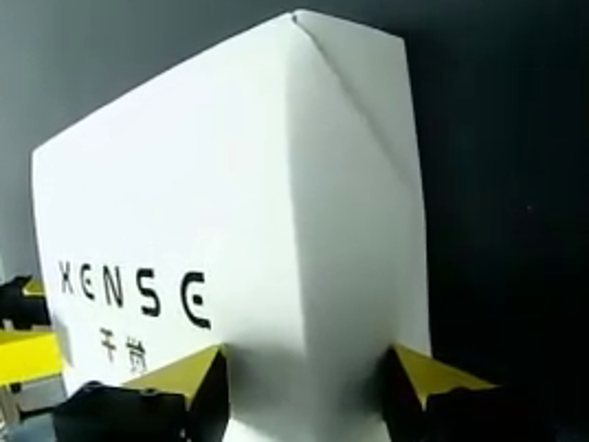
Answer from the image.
Prompt: If I'm looking through this camera, how far away is the point at x=154, y=117? Report lengths in mm. Format: JSON
Response: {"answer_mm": 119}

Prompt: Estimate the camera's range to the point at x=137, y=337. Report lengths in mm. Format: JSON
Response: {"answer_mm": 143}

Prompt: Find the distance between the point at x=332, y=205 and the camera. Report lengths in mm. Format: JSON
Response: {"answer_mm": 95}

Prompt: How much distance separates the camera from the point at x=209, y=284? Report lengths in mm. Format: JSON
Response: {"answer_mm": 111}

Prompt: How far away from the viewer does the point at x=82, y=348 sit? Report lengths in mm. Format: JSON
Response: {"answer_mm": 185}

Prompt: depth of the point at x=84, y=12
Report lengths in mm. Format: JSON
Response: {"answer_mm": 264}

Prompt: What's the range from the camera to the point at x=390, y=126? Report lengths in mm. Format: JSON
Response: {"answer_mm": 110}

